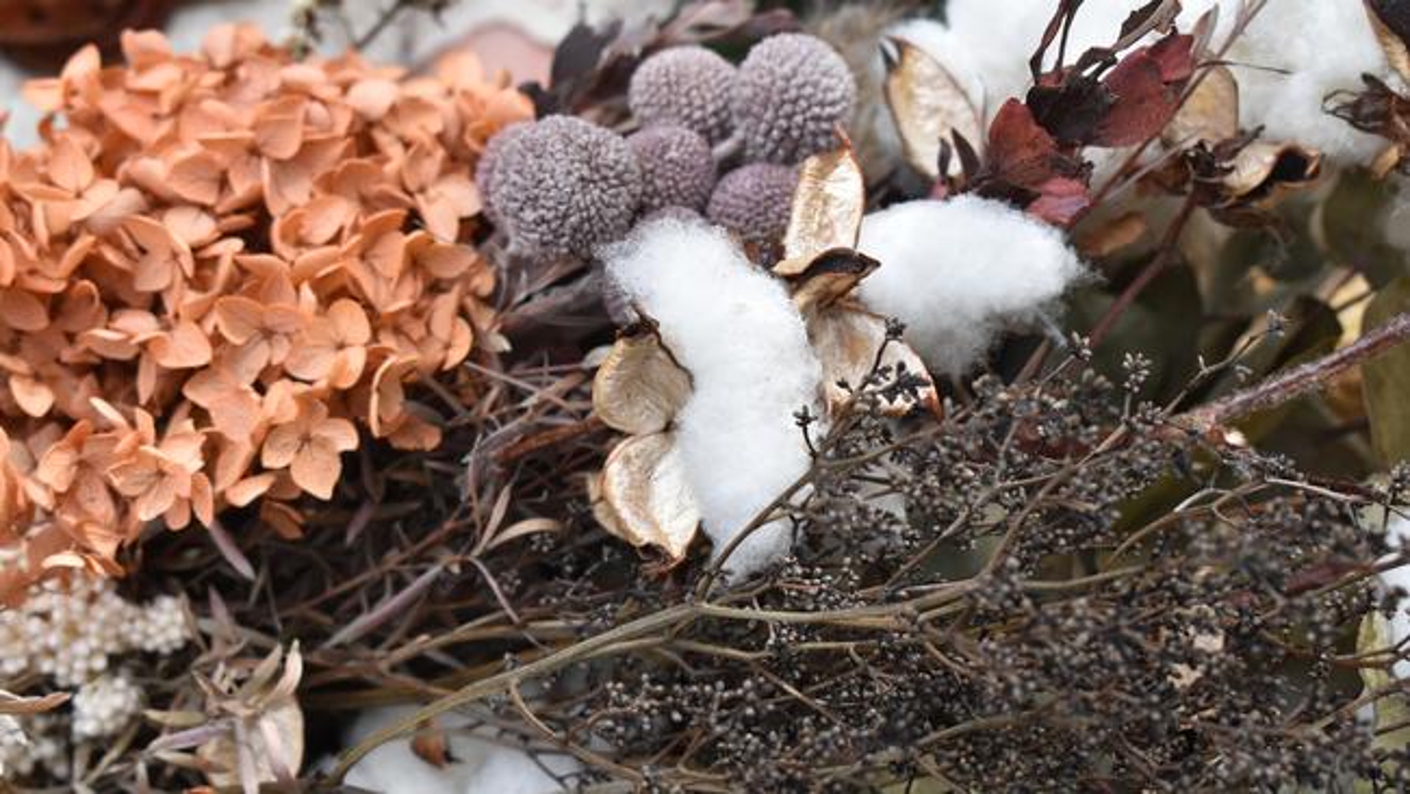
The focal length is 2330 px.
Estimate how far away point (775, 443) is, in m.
0.314
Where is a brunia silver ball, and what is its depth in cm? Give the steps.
Pixel: (560, 187)
Opposite edges: (482, 185), (641, 189)
Apparent size = sqrt((641 - 482)^2 + (189 - 185)^2) = 159 px
Physical size ≈ 2.3 cm
Distance = focal length * physical size / apparent size = 2330 * 2.3 / 159 = 33.7 cm
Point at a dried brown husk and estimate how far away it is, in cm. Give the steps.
Pixel: (927, 107)
Opposite edges: (899, 40), (955, 172)
Apparent size = sqrt((955 - 899)^2 + (172 - 40)^2) = 143 px
Physical size ≈ 2.1 cm
Distance = focal length * physical size / apparent size = 2330 * 2.1 / 143 = 34.2 cm
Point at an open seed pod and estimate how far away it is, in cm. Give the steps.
Pixel: (647, 450)
Opposite edges: (634, 326), (669, 562)
Apparent size = sqrt((669 - 634)^2 + (562 - 326)^2) = 239 px
Physical size ≈ 3.2 cm
Distance = focal length * physical size / apparent size = 2330 * 3.2 / 239 = 31.2 cm
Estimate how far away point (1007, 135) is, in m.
0.317
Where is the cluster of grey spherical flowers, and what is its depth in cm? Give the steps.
Pixel: (673, 150)
Opposite edges: (486, 211), (855, 90)
Apparent size = sqrt((855 - 486)^2 + (211 - 90)^2) = 388 px
Physical size ≈ 5.7 cm
Distance = focal length * physical size / apparent size = 2330 * 5.7 / 388 = 34.2 cm
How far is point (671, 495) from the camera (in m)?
0.315
